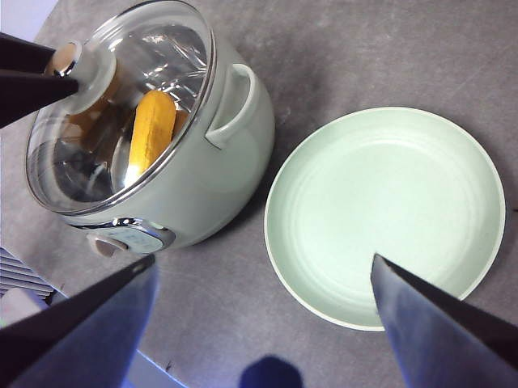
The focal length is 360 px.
Query: how far left or right do the fingers have to go to be in line with the corn near (151, 129)
Report lengths in millimetres. Answer in JSON. Count left as positive.
Result: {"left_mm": 124}
Query: Advance the TCP 400 millimetres along its approach direction: would it remain short of the corn near (151, 129)? Answer in JSON.
Result: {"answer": false}
Query: Am I to the right of the plate near (381, 210), meaning I should slide left? Answer in JSON.
Result: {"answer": false}
